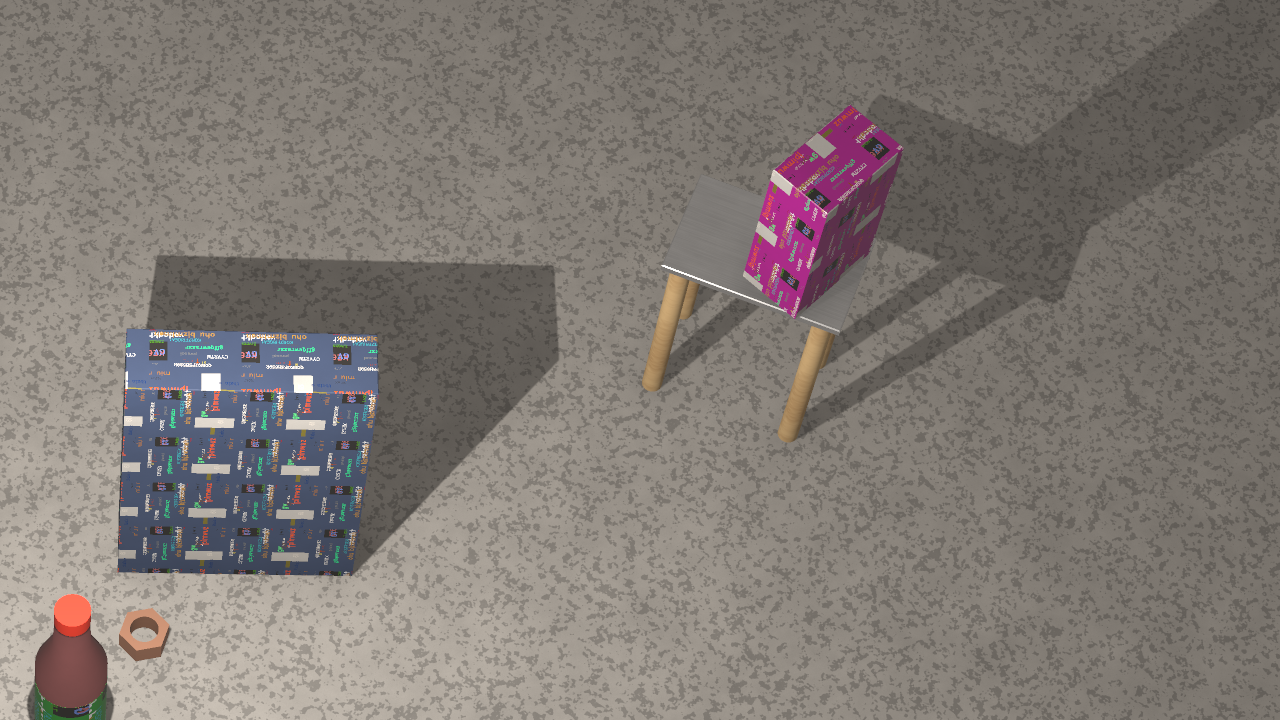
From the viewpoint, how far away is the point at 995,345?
3679 millimetres

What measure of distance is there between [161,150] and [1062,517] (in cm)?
91.8

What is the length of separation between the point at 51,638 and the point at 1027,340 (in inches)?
40.19

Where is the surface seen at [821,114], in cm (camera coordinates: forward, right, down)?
(379.6, 17.8, -24.1)

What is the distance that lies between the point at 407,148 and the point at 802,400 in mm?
478

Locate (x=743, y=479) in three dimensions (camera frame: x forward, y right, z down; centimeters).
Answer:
(356.2, 9.5, 11.0)

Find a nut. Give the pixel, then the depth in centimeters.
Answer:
(144, 621), 338.9 centimeters

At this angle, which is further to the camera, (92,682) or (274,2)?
(274,2)

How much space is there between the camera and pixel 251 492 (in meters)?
3.32

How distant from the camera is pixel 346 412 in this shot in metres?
3.21

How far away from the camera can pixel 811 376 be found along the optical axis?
349.2 centimetres

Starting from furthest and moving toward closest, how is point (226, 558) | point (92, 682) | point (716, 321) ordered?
point (716, 321) → point (226, 558) → point (92, 682)

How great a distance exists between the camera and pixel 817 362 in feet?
11.39

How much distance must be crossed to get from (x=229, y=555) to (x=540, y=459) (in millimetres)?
314

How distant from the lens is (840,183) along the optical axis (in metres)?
3.30

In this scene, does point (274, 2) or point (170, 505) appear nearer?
point (170, 505)

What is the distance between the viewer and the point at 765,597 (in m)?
3.50

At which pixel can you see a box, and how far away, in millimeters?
[244,451], 3257 millimeters

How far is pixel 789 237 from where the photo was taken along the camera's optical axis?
3341 mm
